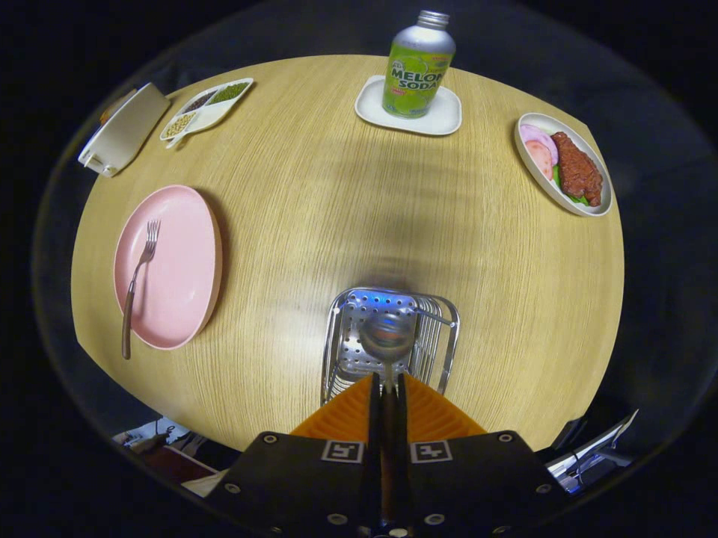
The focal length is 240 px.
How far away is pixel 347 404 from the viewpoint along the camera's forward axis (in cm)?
10.0

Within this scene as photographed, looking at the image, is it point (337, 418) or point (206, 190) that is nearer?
point (337, 418)

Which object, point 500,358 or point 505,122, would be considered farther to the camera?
point 505,122

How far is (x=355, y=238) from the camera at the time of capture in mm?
242

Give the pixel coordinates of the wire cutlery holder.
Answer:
(351, 333)

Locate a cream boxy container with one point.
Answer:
(123, 131)

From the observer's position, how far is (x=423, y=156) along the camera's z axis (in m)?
0.250

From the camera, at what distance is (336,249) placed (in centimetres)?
24.1

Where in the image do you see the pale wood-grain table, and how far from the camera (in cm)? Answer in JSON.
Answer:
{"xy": [354, 201], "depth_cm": 24.5}

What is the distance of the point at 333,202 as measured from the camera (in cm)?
24.6

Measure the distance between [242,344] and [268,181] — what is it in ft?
0.673

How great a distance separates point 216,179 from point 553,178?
0.445m

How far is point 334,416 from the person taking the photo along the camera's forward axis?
0.291 ft

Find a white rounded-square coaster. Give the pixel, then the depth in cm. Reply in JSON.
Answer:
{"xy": [445, 115], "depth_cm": 24.9}

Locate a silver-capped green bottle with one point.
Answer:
(417, 67)

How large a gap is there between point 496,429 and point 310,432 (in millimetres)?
292

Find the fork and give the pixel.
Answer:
(127, 324)

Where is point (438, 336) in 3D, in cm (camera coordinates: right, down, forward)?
(7.9, 7.8, 22.9)

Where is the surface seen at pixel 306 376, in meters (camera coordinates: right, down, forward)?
(-0.058, 0.128, 0.229)

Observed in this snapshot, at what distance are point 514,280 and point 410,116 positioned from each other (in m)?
0.258

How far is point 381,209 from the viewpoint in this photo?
244 millimetres

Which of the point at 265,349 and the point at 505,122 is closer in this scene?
the point at 265,349

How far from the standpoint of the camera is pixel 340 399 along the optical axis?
0.105m
